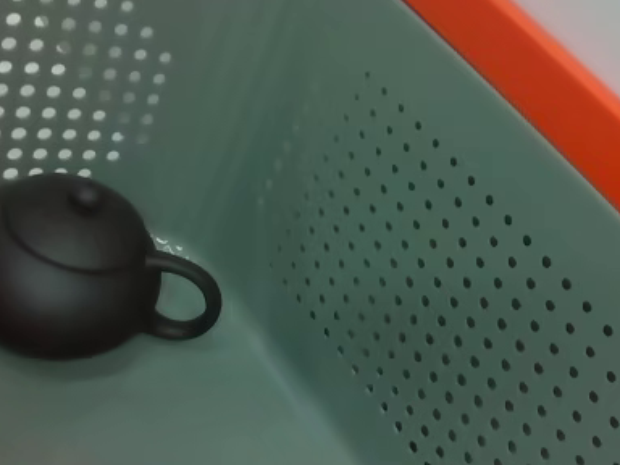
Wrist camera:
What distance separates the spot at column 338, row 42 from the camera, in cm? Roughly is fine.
The z-distance from the camera to the spot at column 338, row 42 is 36cm.
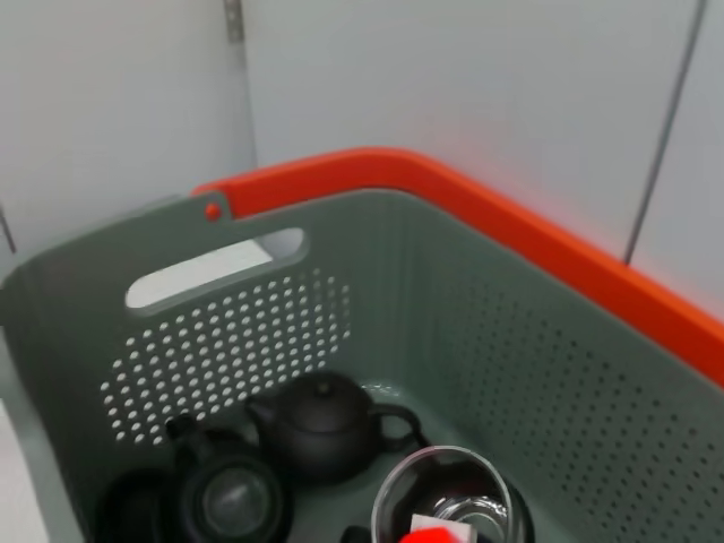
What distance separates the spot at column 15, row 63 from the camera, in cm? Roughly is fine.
The z-distance from the camera to the spot at column 15, row 63 is 55cm.
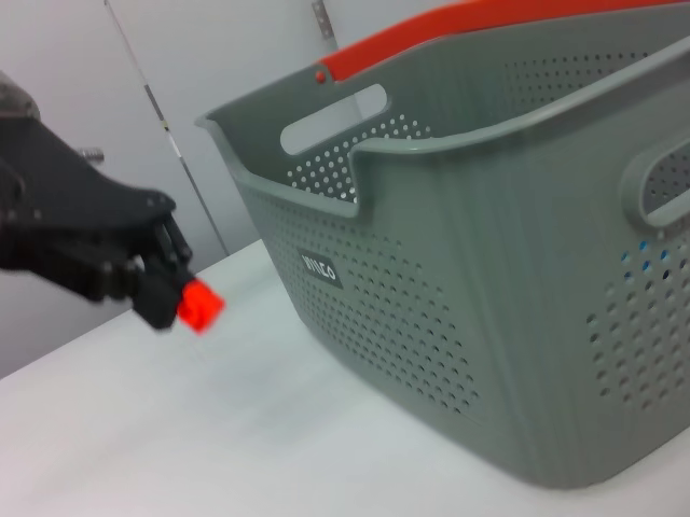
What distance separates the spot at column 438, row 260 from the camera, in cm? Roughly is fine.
The z-distance from the camera to the spot at column 438, row 260 is 28cm.
